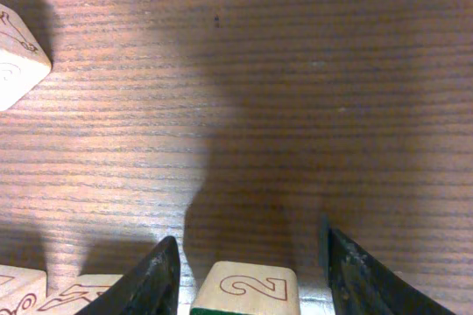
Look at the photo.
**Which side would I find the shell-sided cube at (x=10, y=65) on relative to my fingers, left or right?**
Left.

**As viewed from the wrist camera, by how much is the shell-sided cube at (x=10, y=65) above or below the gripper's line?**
Up by 0.060 m.

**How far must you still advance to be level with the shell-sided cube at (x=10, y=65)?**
0.026 m.

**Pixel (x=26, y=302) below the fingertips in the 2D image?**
Yes.

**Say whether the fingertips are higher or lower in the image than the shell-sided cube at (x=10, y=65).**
Lower.

